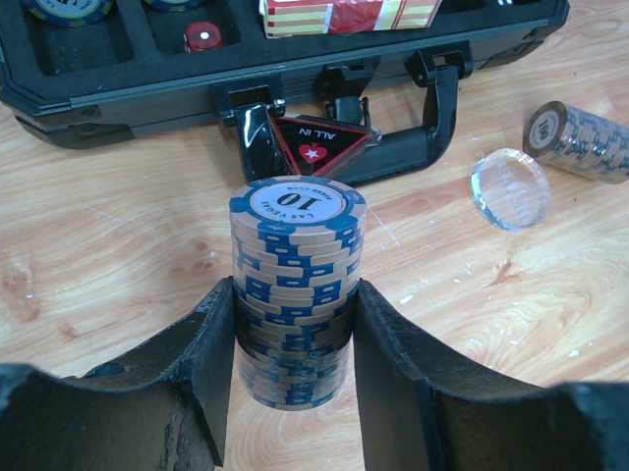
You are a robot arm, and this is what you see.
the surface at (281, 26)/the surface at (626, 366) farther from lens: the surface at (626, 366)
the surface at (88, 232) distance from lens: 0.219 metres
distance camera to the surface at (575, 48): 0.353 metres
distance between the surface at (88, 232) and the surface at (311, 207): 0.154 metres
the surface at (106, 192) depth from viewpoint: 0.226 metres
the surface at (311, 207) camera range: 0.119 metres
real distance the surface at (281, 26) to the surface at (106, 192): 0.126 metres
